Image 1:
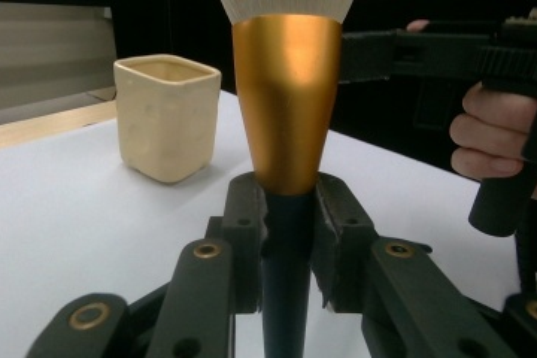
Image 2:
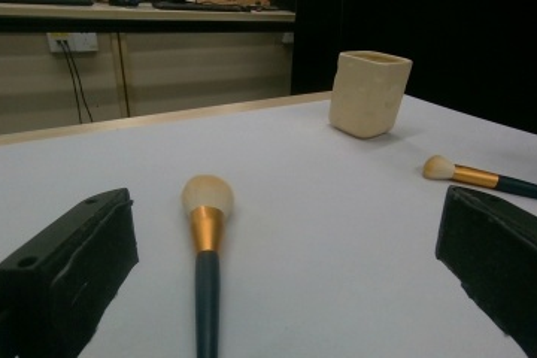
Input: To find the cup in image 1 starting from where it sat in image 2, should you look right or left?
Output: Left
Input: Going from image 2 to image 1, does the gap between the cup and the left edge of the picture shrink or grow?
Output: Shrink
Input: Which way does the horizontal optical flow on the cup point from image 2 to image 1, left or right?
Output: Left
